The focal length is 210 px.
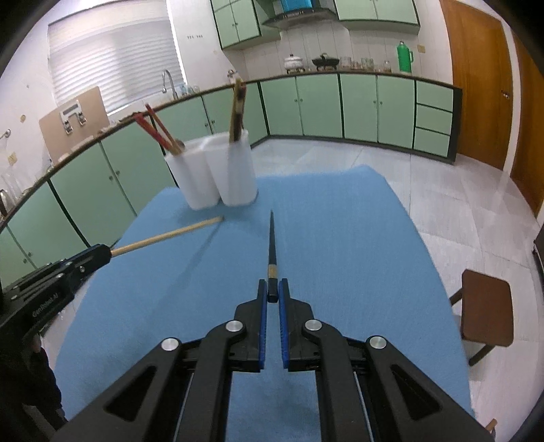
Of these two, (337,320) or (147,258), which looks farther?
(147,258)

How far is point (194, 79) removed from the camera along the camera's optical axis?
174.6cm

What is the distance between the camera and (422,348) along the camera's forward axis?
0.137 metres

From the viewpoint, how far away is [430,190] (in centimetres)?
109.6

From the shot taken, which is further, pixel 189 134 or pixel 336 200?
pixel 189 134

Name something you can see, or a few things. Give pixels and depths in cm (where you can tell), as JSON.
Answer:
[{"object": "blue cloth", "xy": [340, 238], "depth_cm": 26.9}, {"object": "brown stool", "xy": [486, 309]}, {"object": "wooden chopstick", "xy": [167, 236]}, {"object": "black chopstick", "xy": [271, 241]}, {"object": "holder", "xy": [218, 173], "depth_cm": 32.1}]

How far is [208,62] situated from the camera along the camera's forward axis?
177.1 cm

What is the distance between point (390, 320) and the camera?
6.73 inches

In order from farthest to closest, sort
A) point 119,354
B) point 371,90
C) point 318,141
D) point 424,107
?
1. point 318,141
2. point 371,90
3. point 424,107
4. point 119,354

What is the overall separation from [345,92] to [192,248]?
77.24 inches

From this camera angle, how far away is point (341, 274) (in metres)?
0.227

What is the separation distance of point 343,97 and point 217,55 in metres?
1.642

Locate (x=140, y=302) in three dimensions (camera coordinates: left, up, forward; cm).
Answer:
(18.6, -10.0, 24.0)

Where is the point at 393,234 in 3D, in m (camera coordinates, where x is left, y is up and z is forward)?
(-0.168, -0.004, 0.256)

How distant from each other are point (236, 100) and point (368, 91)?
183.4cm

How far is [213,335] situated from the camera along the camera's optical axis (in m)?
0.070

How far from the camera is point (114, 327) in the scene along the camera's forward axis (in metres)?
0.209

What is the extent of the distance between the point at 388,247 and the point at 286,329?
0.724ft
